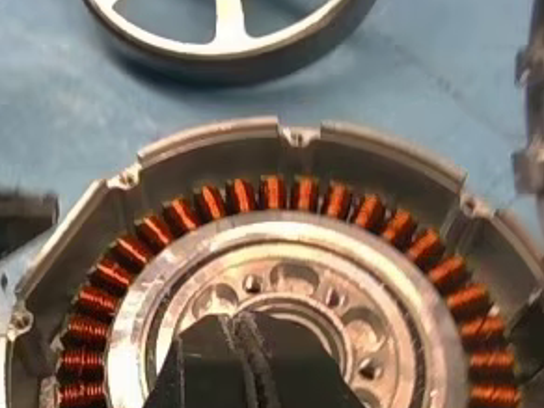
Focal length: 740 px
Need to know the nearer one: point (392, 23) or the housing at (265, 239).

Going with the housing at (265, 239).

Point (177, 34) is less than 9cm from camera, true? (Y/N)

N

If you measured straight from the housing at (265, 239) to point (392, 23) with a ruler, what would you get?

10.5cm or so.

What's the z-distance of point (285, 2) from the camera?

About 19.3cm.

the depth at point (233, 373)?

Roughly 7.5cm.

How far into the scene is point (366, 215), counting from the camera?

Its depth is about 12.9cm.

